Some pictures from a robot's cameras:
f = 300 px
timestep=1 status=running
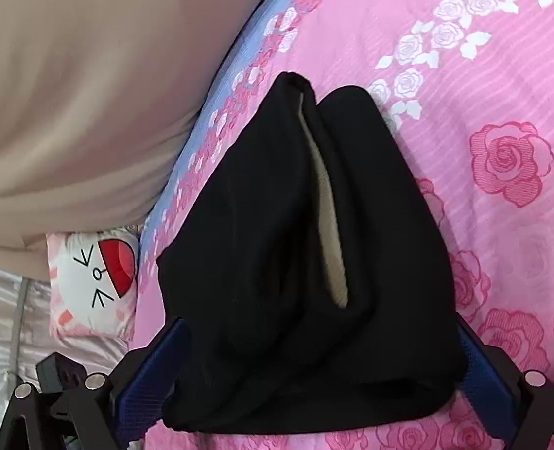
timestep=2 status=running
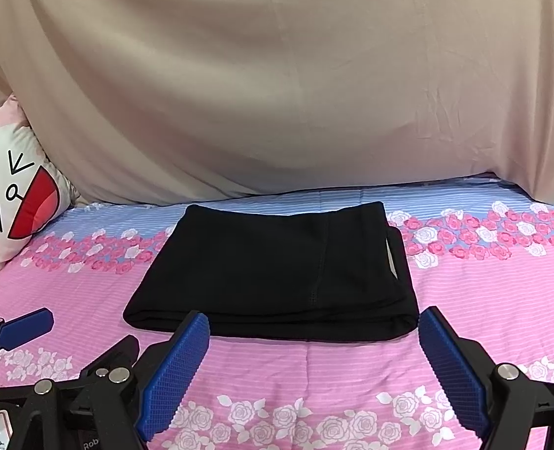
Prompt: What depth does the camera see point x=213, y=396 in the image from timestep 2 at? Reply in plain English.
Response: Point x=213, y=396 in the image from timestep 2 appears at a camera distance of 24.8 cm.

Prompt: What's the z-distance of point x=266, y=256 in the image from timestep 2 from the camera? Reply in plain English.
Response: The image puts point x=266, y=256 in the image from timestep 2 at a depth of 34.4 cm.

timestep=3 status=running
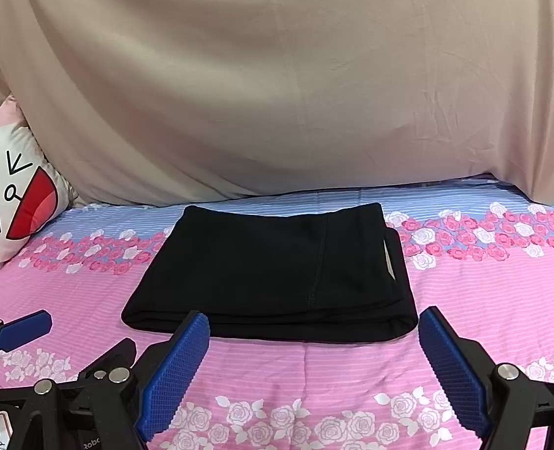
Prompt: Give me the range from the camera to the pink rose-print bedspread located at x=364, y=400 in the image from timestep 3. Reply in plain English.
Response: The estimated depth of the pink rose-print bedspread located at x=364, y=400 in the image from timestep 3 from the camera is 22.2 cm.

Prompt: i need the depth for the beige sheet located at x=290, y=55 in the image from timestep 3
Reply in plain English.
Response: Seen from the camera, the beige sheet located at x=290, y=55 in the image from timestep 3 lies at a depth of 33.3 cm.

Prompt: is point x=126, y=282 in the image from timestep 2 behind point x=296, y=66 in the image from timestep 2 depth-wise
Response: Yes.

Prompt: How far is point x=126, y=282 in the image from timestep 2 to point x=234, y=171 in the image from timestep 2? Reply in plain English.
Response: The estimated distance from point x=234, y=171 in the image from timestep 2 to point x=126, y=282 in the image from timestep 2 is 24.5 cm.

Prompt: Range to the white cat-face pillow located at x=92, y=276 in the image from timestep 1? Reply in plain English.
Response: In camera coordinates, the white cat-face pillow located at x=92, y=276 in the image from timestep 1 has a depth of 80.0 cm.

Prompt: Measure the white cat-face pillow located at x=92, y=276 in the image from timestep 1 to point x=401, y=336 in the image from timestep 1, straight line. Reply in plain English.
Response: From the white cat-face pillow located at x=92, y=276 in the image from timestep 1 to point x=401, y=336 in the image from timestep 1 it is 94.1 cm.

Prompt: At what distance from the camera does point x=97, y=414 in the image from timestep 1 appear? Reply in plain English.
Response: Relative to the camera, point x=97, y=414 in the image from timestep 1 sits at a depth of 5.7 cm.

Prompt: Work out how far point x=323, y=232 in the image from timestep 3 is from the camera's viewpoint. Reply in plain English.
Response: Point x=323, y=232 in the image from timestep 3 has a depth from the camera of 36.2 cm.

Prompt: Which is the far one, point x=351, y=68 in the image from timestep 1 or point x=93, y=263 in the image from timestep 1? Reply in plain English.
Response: Of point x=351, y=68 in the image from timestep 1 and point x=93, y=263 in the image from timestep 1, the more remote from the camera is point x=93, y=263 in the image from timestep 1.

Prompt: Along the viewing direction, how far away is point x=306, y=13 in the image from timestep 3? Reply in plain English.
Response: The image puts point x=306, y=13 in the image from timestep 3 at a depth of 29.5 cm.

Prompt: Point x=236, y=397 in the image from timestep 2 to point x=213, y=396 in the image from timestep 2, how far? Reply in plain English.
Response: The direct distance between point x=236, y=397 in the image from timestep 2 and point x=213, y=396 in the image from timestep 2 works out to 2.3 cm.

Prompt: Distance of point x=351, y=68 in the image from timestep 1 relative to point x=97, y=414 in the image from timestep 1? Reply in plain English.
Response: The straight-line distance between point x=97, y=414 in the image from timestep 1 and point x=351, y=68 in the image from timestep 1 is 23.1 cm.

